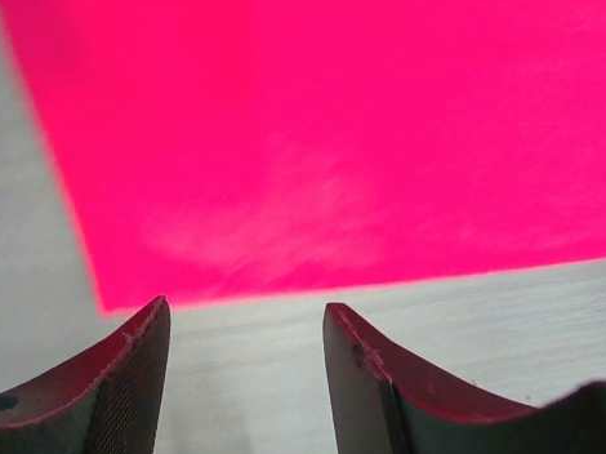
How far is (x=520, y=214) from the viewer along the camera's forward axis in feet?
0.864

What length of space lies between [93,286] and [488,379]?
10.05 inches

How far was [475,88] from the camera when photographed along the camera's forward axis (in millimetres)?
218

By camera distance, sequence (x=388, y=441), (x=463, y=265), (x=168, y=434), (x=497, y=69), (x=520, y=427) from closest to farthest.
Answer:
(x=520, y=427)
(x=388, y=441)
(x=497, y=69)
(x=463, y=265)
(x=168, y=434)

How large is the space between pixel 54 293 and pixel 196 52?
135 mm

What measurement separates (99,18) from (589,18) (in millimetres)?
186

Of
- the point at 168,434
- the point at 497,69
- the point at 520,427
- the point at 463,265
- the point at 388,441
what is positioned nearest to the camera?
the point at 520,427

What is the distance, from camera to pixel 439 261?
0.270 metres

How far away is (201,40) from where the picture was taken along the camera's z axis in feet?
0.601

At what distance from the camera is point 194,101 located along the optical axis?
19.6cm

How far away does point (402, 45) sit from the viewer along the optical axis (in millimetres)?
199

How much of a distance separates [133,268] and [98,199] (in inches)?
1.57

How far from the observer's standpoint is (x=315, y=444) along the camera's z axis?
344 mm

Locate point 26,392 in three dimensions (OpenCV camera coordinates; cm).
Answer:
(-4.5, 2.7, 7.7)

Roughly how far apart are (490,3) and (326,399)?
234 millimetres

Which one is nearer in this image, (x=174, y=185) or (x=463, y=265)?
(x=174, y=185)

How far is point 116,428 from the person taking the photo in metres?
0.085

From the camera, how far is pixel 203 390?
292 mm

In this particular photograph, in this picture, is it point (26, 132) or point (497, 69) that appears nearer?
point (26, 132)

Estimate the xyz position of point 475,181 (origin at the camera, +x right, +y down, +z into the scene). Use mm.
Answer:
(81, -21, 246)

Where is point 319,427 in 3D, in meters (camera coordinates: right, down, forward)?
(0.011, 0.134, 0.334)

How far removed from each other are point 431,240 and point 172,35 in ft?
0.514

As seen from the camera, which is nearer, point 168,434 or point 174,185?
point 174,185
